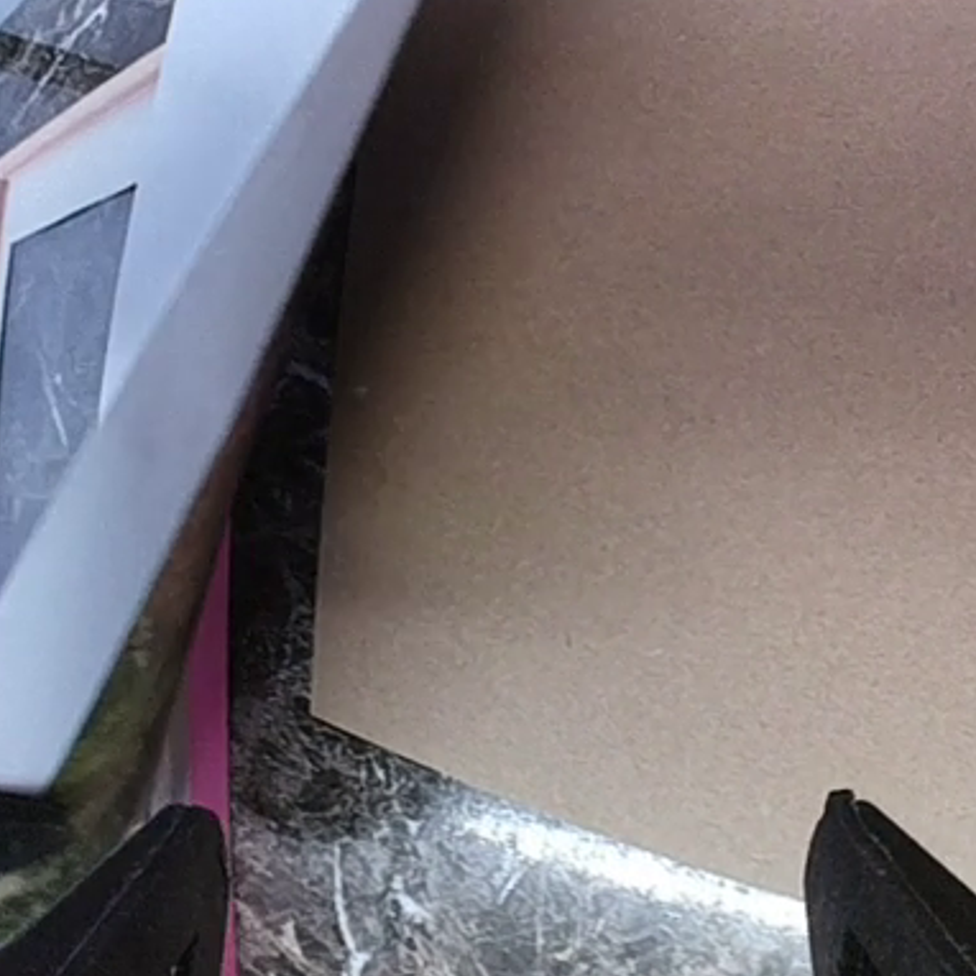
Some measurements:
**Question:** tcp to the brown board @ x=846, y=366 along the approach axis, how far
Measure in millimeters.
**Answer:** 110 millimetres

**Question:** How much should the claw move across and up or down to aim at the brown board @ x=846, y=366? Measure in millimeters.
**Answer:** right by 73 millimetres / up by 17 millimetres

